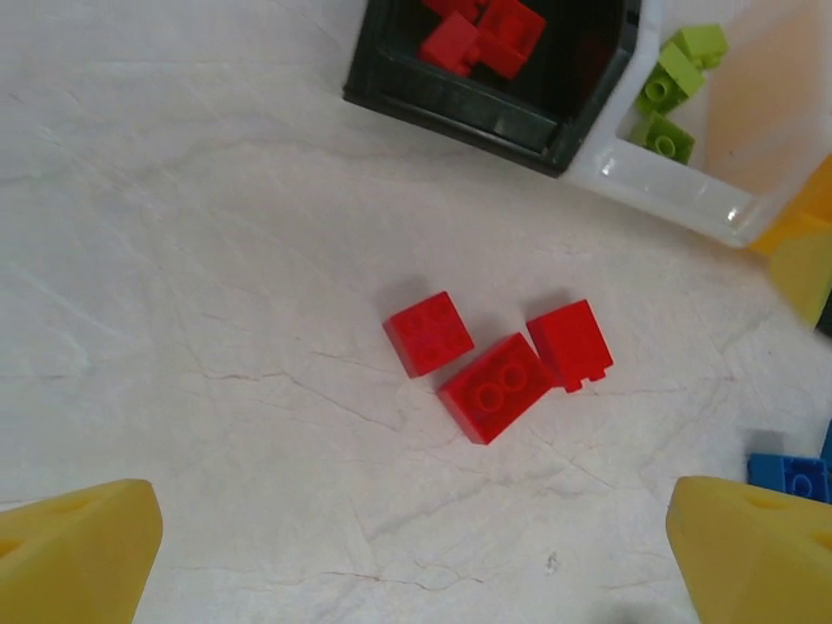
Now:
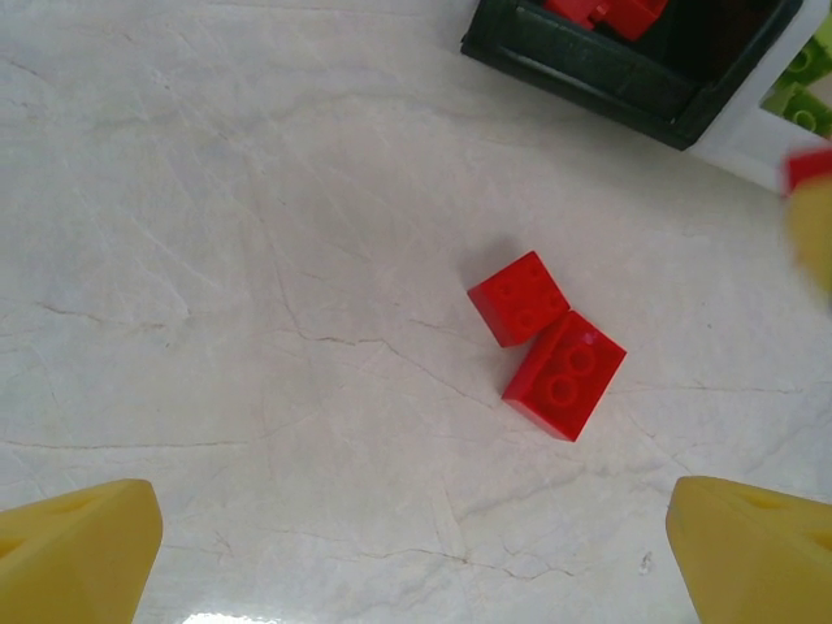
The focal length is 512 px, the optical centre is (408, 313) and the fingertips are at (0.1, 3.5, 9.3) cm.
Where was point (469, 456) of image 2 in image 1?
[376, 478]
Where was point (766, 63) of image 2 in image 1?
[614, 99]
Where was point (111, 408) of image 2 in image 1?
[10, 463]
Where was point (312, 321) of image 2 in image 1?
[215, 361]
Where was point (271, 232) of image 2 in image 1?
[170, 277]
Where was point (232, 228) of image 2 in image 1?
[130, 276]
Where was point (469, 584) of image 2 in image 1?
[383, 600]
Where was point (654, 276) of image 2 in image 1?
[543, 294]
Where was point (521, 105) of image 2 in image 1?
[408, 143]
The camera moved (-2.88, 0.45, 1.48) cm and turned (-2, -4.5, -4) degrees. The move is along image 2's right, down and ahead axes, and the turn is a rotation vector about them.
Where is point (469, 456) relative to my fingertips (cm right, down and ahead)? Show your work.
In image 1: (376, 478)
Lens distortion: small
With the camera's turn undone = (376, 478) rotated by (2, 4.5, 4) degrees = (406, 457)
Shift in x = 406 - 469 = -63 px
Pixels from centre = 406 - 408 = -2 px
Depth = (focal length * move right - pixels from centre * move ahead) / shift = (512 * (-2.88) - (-2) * 1.48) / (-63) = (-1474.56 - (-2.96)) / (-63) = -1471.6 / (-63) = 23.4 cm
Right of the camera = (x - centre x) * depth / focal length = (469 - 408) * 23.4 / 512 = 2.8 cm
Down from the camera = (y - centre y) * depth / focal length = (456 - 313) * 23.4 / 512 = 6.5 cm
Offset = (right, down, depth) - fingertips = (2.8, 6.5, 23.4) - (0.1, 3.5, 9.3) = (2.7, 3.0, 14.1) cm
Is that point where the fingertips would close? no
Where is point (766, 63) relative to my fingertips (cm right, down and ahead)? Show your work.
In image 1: (614, 99)
Lens distortion: small
With the camera's turn undone = (614, 99) rotated by (2, 4.5, 4) degrees = (682, 86)
Shift in x = 682 - 766 = -84 px
Pixels from centre = 682 - 408 = 274 px
Depth = (focal length * move right - pixels from centre * move ahead) / shift = (512 * (-2.88) - 274 * 1.48) / (-84) = (-1474.56 - 405.52) / (-84) = -1880.08 / (-84) = 22.4 cm
Right of the camera: about 15.9 cm
Down from the camera: about -11.1 cm
Offset = (right, down, depth) - fingertips = (15.9, -11.1, 22.4) - (0.1, 3.5, 9.3) = (15.8, -14.6, 13.1) cm
Is that point where the fingertips would close? no
